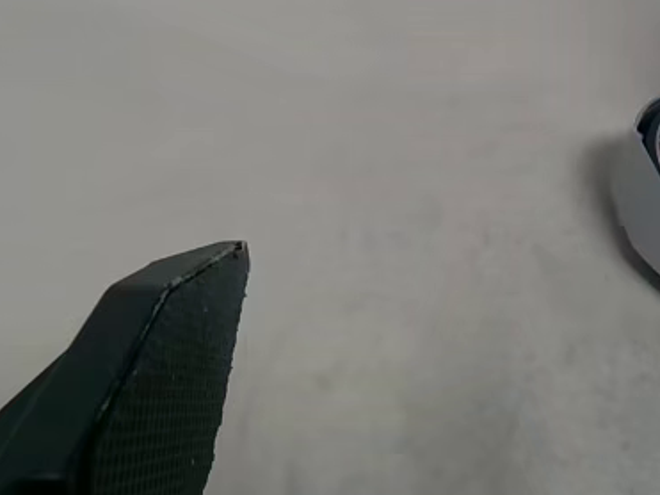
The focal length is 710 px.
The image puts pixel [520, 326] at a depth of 19.2 cm.
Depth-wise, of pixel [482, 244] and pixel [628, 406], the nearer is pixel [628, 406].
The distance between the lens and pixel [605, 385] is 18.3 cm.
